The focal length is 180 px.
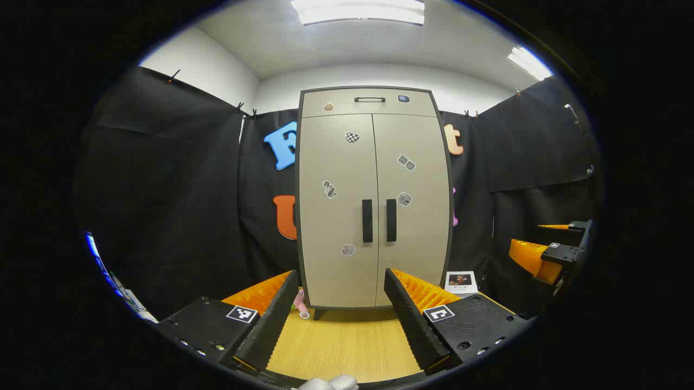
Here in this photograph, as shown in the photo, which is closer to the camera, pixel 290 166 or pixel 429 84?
pixel 290 166

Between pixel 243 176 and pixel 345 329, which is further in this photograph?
pixel 243 176

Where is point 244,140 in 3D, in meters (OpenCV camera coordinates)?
(-0.726, -0.468, 1.028)

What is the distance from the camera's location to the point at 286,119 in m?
1.090

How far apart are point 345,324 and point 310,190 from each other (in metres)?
0.657

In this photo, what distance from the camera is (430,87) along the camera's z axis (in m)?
1.345

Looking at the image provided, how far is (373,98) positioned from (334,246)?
25.23 inches

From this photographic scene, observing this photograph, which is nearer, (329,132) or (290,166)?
(329,132)

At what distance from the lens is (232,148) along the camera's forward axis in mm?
909

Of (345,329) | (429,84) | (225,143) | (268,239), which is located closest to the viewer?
(345,329)

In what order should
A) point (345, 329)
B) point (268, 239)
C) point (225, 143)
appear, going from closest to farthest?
point (345, 329) → point (225, 143) → point (268, 239)

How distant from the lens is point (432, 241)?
1.767 feet

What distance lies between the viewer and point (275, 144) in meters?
1.074

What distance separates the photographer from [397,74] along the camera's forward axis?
55.23 inches

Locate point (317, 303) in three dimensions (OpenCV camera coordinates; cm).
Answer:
(-11.0, 47.1, 55.5)

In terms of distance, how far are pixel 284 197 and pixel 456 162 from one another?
3.924 feet

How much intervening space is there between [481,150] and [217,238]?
190.5 centimetres

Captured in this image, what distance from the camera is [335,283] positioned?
55.5 centimetres

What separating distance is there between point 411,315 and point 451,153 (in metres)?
1.247

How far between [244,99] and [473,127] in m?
2.260

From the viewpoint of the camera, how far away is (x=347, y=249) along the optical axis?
21.87 inches

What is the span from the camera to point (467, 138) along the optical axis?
3.335 ft

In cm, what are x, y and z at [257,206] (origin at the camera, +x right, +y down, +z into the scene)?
(-58.4, 6.8, 103.3)
